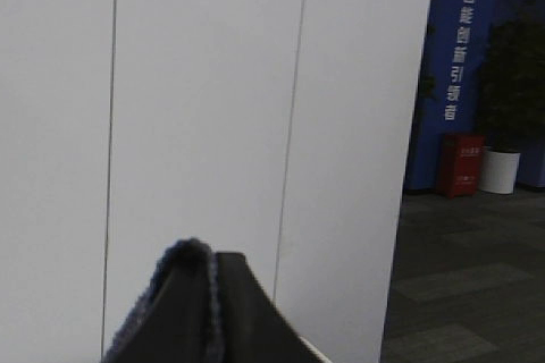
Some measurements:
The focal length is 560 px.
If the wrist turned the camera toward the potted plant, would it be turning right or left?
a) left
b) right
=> b
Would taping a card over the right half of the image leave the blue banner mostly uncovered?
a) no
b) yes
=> a
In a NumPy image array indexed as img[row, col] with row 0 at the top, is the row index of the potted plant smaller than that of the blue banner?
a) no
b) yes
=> a
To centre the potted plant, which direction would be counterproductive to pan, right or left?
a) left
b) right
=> a
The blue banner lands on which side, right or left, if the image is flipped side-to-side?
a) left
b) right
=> a
